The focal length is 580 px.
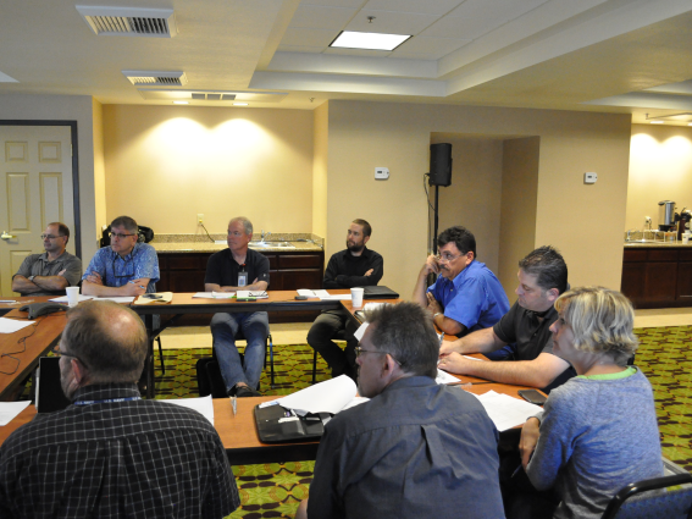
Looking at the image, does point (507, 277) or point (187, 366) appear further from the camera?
point (507, 277)

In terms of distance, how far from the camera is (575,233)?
6.93m

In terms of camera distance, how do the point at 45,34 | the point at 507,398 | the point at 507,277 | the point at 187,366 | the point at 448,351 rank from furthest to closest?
the point at 507,277
the point at 187,366
the point at 45,34
the point at 448,351
the point at 507,398

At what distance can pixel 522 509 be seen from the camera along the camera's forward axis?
6.04 ft

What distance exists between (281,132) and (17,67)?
9.75 feet

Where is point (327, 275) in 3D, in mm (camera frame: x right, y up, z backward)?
(-161, -139, -5053)

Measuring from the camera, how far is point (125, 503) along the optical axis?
4.07 ft

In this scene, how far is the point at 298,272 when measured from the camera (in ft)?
20.8

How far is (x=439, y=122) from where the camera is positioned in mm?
6494

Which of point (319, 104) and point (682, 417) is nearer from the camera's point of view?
point (682, 417)

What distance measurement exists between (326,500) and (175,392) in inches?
120

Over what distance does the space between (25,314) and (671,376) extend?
4856 millimetres

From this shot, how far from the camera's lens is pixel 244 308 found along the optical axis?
390 centimetres

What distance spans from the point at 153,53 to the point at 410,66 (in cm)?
252

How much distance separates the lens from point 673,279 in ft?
24.5

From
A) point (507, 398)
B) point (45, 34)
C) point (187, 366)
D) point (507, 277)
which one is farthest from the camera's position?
point (507, 277)

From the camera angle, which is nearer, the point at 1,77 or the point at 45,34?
the point at 45,34

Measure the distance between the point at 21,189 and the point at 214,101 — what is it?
7.21 ft

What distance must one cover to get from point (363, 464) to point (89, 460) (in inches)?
23.1

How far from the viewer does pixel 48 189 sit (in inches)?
231

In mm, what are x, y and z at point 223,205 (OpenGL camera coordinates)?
(-1440, 634, -6759)

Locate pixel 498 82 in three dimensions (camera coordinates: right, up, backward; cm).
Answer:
(135, 156, -510)

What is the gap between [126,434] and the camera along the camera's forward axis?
49.3 inches
